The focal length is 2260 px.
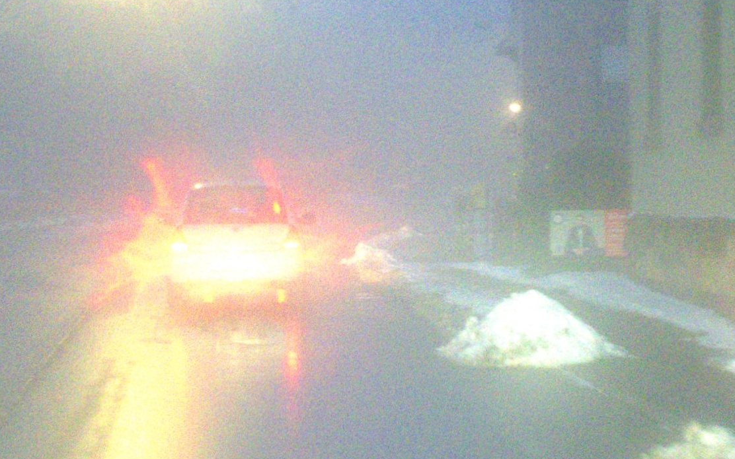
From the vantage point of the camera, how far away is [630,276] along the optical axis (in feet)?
91.9

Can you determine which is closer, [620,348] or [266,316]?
[620,348]

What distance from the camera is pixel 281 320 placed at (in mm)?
24916

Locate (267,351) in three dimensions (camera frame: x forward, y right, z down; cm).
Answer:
(2483, -110, 132)

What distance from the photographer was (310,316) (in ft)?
81.6

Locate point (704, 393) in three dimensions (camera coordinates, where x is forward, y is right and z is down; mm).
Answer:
(15251, 2268, 1097)

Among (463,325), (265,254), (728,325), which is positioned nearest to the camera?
(728,325)

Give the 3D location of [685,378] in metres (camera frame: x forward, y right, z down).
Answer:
(16.31, 2.29, 1.06)

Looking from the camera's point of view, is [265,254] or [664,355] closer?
[664,355]

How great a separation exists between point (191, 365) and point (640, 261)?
21.5 feet

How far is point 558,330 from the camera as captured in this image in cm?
1744

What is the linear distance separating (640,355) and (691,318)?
9.11 ft

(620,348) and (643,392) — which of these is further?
(620,348)

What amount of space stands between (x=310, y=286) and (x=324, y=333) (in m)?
0.55

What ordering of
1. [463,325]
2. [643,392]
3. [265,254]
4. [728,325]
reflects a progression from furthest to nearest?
[265,254] → [463,325] → [728,325] → [643,392]

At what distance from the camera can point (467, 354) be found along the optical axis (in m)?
18.2

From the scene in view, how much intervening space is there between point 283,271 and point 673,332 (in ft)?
20.4

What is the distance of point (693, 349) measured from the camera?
1911cm

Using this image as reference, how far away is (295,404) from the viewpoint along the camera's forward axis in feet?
81.7

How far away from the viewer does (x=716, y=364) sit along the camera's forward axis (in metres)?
17.6

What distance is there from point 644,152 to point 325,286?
6237 millimetres

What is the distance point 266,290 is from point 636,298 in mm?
4047

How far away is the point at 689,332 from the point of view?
64.9ft
